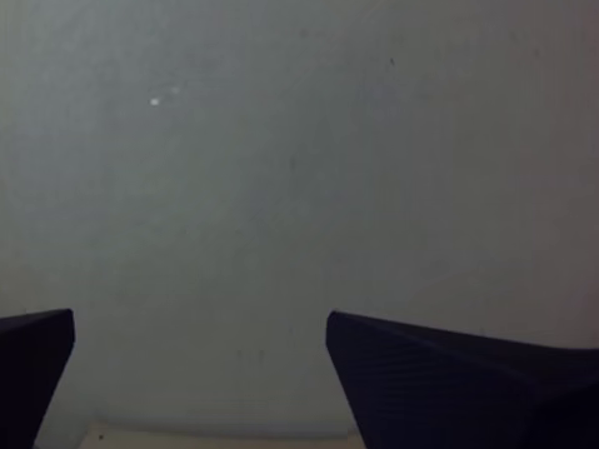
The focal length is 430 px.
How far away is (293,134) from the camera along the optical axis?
0.520 meters

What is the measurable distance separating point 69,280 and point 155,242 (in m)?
0.138

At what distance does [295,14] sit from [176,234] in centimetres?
31.6

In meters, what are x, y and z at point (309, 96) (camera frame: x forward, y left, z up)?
(0.514, -0.016, 0.154)

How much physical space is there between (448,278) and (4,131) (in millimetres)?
640

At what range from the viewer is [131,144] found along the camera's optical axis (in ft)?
1.633

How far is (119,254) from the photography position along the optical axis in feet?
1.712

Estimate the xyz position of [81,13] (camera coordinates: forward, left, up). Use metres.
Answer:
(0.456, 0.267, 0.276)

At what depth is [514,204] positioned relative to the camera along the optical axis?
57.0 centimetres

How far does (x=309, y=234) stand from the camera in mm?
545

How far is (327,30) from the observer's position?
1.645ft

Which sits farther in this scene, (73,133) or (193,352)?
(193,352)

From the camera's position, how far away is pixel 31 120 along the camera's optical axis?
1.553 ft

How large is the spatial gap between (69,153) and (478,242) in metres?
0.562

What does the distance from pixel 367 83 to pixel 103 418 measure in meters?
0.609

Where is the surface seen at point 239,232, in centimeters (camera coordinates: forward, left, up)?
(53.4, 7.4, -0.9)

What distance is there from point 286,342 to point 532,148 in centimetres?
44.4

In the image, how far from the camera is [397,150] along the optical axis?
0.539 metres

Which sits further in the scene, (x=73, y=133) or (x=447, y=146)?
(x=447, y=146)

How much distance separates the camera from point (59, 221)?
0.504m
